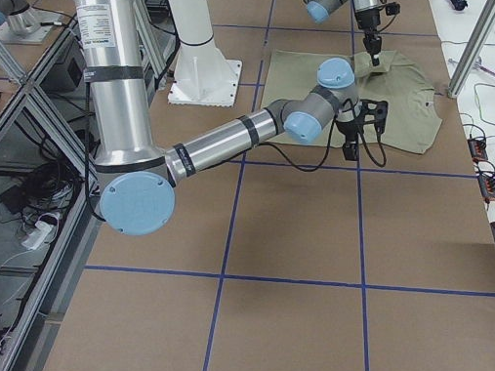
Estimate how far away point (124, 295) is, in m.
0.99
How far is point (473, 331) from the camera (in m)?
0.94
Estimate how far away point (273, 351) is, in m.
0.91
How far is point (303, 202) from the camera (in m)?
1.16
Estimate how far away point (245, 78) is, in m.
1.51
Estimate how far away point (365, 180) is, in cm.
121.8
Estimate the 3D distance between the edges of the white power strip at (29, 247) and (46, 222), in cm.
15.7
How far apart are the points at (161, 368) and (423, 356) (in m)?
0.65
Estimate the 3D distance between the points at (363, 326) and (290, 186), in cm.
47.5
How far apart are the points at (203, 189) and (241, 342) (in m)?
0.49
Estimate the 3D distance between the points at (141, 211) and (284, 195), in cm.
61.3
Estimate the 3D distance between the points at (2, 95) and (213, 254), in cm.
118.0
